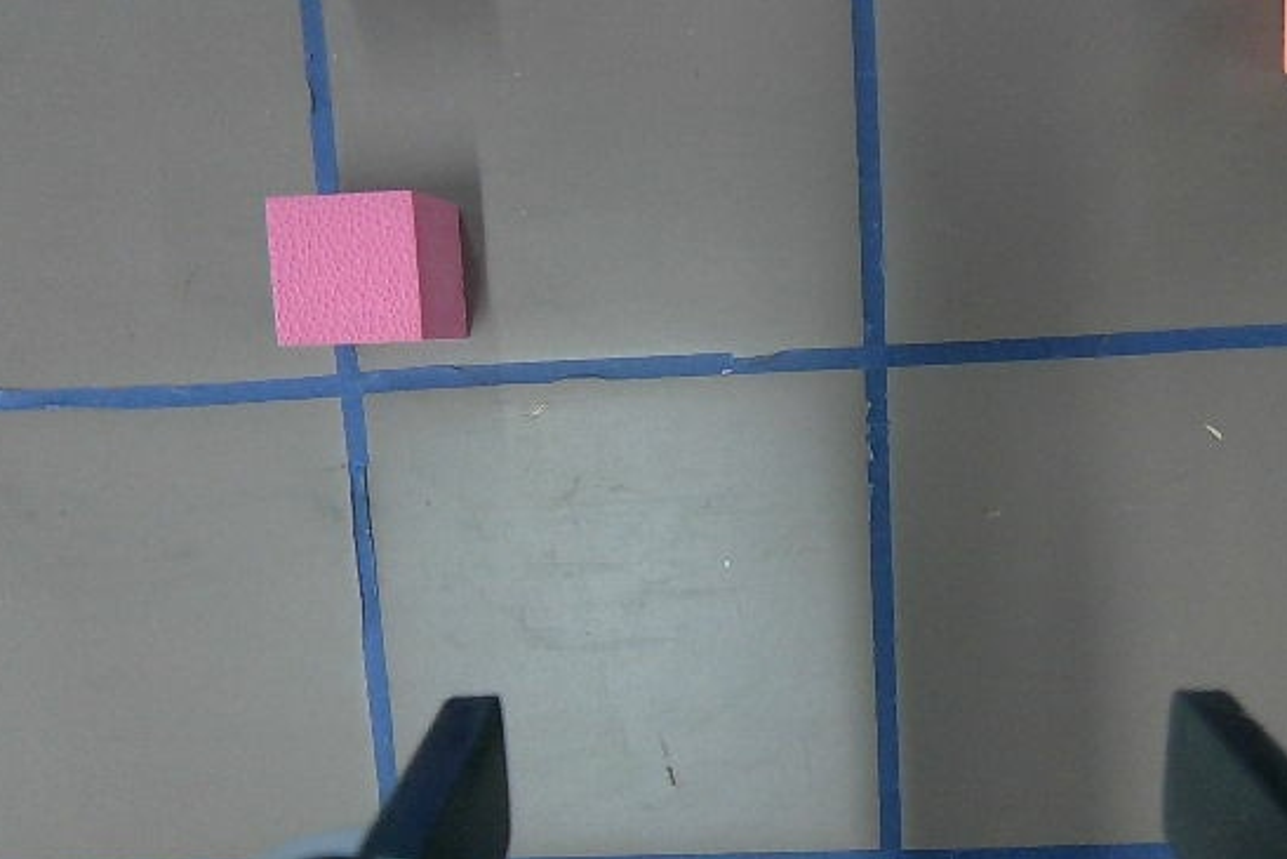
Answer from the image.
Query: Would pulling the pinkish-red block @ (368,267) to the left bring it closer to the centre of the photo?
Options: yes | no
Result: no
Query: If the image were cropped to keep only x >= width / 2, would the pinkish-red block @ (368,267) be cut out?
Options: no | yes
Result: yes
